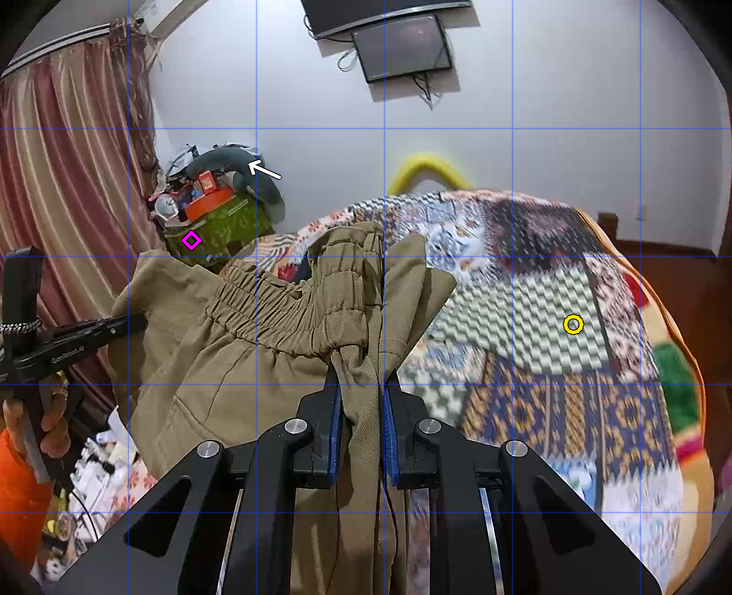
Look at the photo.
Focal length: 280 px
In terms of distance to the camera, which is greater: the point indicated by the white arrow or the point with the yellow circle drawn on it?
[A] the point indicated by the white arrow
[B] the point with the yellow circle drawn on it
A
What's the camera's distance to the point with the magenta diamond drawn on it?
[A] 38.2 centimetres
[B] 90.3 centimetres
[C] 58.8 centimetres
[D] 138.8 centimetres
D
